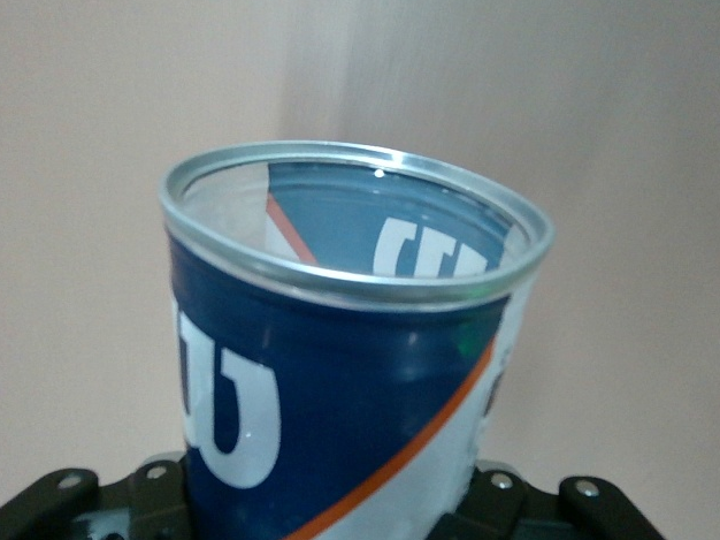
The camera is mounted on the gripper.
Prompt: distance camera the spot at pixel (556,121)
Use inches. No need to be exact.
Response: 8 inches.

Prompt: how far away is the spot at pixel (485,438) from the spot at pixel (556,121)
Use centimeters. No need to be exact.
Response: 16 centimeters.

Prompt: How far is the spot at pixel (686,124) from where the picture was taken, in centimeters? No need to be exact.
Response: 20 centimeters.

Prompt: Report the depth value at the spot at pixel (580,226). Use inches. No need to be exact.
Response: 8 inches.

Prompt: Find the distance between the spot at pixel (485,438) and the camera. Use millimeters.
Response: 231 millimeters.

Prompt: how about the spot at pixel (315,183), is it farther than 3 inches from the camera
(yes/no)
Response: Yes.

